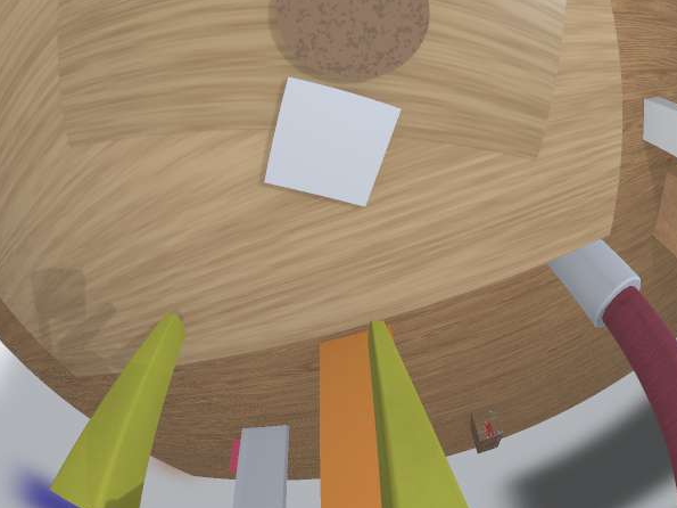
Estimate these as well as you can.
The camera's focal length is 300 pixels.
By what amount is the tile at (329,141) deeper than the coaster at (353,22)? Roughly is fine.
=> My estimate is 4 centimetres.
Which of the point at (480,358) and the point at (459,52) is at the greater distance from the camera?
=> The point at (480,358) is deeper.
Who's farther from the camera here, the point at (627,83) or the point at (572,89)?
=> That would be the point at (627,83).
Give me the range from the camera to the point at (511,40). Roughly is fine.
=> It's about 13 centimetres away.
